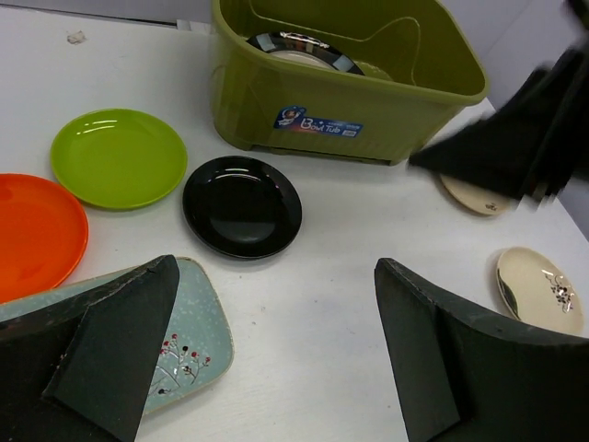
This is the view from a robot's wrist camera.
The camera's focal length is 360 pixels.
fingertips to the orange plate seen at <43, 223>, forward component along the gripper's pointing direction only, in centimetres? approximately 15.7 centimetres
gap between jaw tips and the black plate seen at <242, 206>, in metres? approximately 0.319 metres
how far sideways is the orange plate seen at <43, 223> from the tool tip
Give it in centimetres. left: 25.4 centimetres
